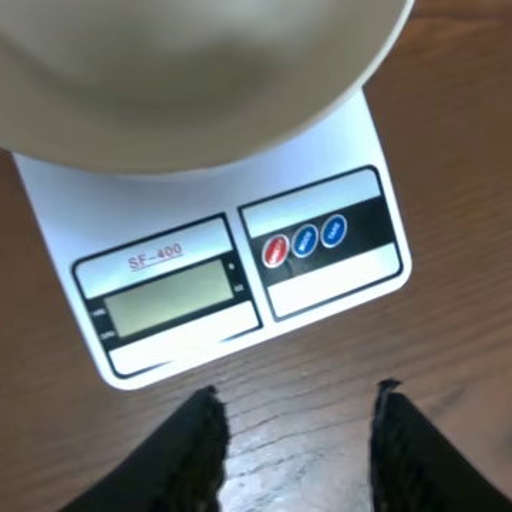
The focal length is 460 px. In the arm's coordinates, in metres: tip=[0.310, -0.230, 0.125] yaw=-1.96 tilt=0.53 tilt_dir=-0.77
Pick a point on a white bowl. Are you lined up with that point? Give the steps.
White bowl: at (117, 86)
Going straight down, the gripper lands at: (244, 339)
Gap right in the image: about -0.053 m
Gap up in the image: about 0.101 m
Image right, in the arm's axes = (cos(yaw), sin(yaw)) = (cos(-1.96), sin(-1.96)) = (-0.379, -0.925)
Image up, in the arm's axes = (-sin(yaw), cos(yaw)) = (0.925, -0.379)
Move = gap right * image right + gap up * image up = -0.053 * (-0.379, -0.925) + 0.101 * (0.925, -0.379) = (0.114, 0.011) m
Goal = tip + move = (0.310, -0.230) + (0.114, 0.011) = (0.424, -0.219) m
Length of the move = sqrt(0.114^2 + 0.011^2) = 0.115 m
Lined up (within 0.02 m)? 0.115 >= 0.02, so no
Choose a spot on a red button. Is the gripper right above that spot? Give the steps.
Red button: at (275, 251)
Going straight down, the gripper lands at: (244, 339)
Gap right in the image: about 0.013 m
Gap up in the image: about 0.040 m
Image right, in the arm's axes = (cos(yaw), sin(yaw)) = (cos(-1.96), sin(-1.96)) = (-0.379, -0.925)
Image up, in the arm's axes = (-sin(yaw), cos(yaw)) = (0.925, -0.379)
Move = gap right * image right + gap up * image up = 0.013 * (-0.379, -0.925) + 0.040 * (0.925, -0.379) = (0.032, -0.027) m
Goal = tip + move = (0.310, -0.230) + (0.032, -0.027) = (0.342, -0.257) m
Length of the move = sqrt(0.032^2 + (-0.027)^2) = 0.042 m
Lined up (within 0.02 m)? 0.042 >= 0.02, so no
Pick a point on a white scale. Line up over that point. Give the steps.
White scale: at (211, 256)
Going straight down, the gripper lands at: (244, 339)
Gap right in the image: about -0.016 m
Gap up in the image: about 0.037 m
Image right, in the arm's axes = (cos(yaw), sin(yaw)) = (cos(-1.96), sin(-1.96)) = (-0.379, -0.925)
Image up, in the arm's axes = (-sin(yaw), cos(yaw)) = (0.925, -0.379)
Move = gap right * image right + gap up * image up = -0.016 * (-0.379, -0.925) + 0.037 * (0.925, -0.379) = (0.040, 0.001) m
Goal = tip + move = (0.310, -0.230) + (0.040, 0.001) = (0.350, -0.229) m
Length of the move = sqrt(0.040^2 + 0.001^2) = 0.040 m
Lined up before the move (within 0.02 m)? 0.040 >= 0.02, so no
